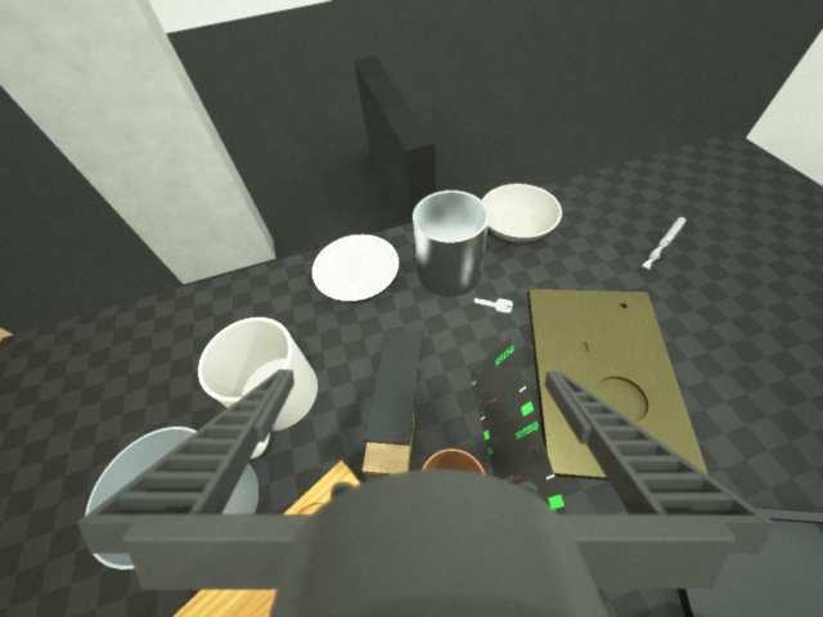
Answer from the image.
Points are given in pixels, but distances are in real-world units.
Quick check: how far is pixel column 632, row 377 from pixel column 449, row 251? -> ~8.9 inches
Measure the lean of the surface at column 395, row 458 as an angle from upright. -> ~90 deg
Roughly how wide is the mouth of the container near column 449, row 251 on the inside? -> ~3.0 inches
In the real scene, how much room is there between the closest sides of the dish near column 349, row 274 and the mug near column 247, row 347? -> ~3.2 inches
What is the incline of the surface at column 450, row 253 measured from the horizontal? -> ~90 deg
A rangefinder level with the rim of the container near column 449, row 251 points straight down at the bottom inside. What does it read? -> ~3.6 inches
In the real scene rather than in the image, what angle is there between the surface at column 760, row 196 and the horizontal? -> ~0 deg
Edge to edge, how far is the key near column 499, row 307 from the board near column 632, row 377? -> ~0.8 inches
